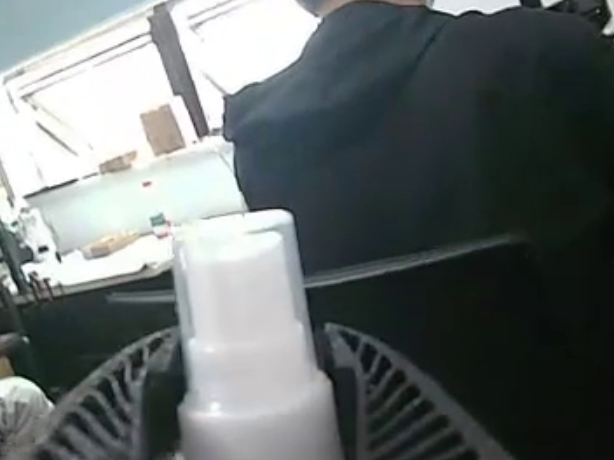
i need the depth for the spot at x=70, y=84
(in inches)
97.7 in
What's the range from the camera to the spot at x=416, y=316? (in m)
0.650 m
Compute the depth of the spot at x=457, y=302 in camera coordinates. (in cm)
64.3 cm
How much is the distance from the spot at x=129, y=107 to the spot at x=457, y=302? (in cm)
191.7 cm
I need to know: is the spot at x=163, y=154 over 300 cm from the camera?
nope
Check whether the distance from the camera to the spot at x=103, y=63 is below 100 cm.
nope
